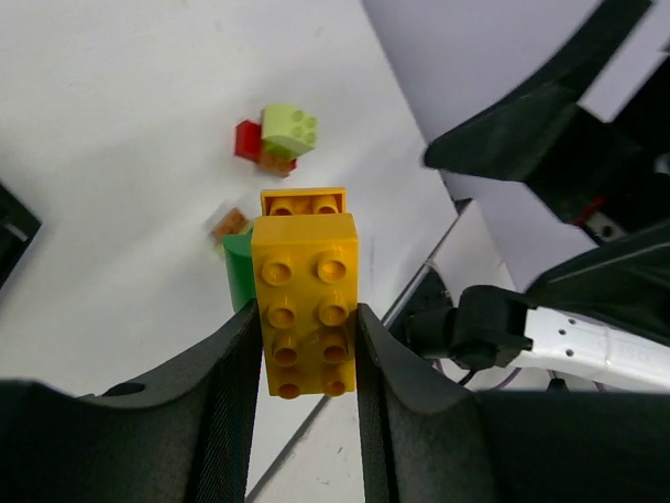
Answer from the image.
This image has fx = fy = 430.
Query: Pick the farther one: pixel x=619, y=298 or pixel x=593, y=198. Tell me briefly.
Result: Looking at pixel x=619, y=298 and pixel x=593, y=198, the one further back is pixel x=593, y=198.
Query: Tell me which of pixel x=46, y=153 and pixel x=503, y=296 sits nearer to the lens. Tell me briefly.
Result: Checking pixel x=46, y=153 against pixel x=503, y=296, the one with less depth is pixel x=46, y=153.
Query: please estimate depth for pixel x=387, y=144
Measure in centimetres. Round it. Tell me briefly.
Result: Pixel x=387, y=144 is at a depth of 60 centimeters.
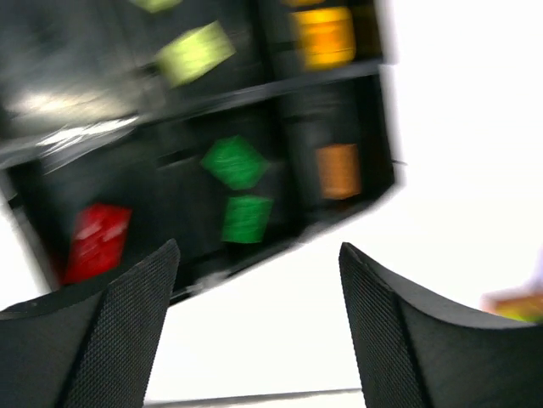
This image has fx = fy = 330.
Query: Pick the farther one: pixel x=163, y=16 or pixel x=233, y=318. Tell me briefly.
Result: Looking at pixel x=163, y=16 and pixel x=233, y=318, the one further back is pixel x=233, y=318.
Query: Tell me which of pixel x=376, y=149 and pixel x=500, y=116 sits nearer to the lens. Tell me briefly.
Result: Checking pixel x=376, y=149 against pixel x=500, y=116, the one with less depth is pixel x=376, y=149.
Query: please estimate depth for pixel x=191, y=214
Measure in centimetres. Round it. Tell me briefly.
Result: Pixel x=191, y=214 is at a depth of 34 centimeters.
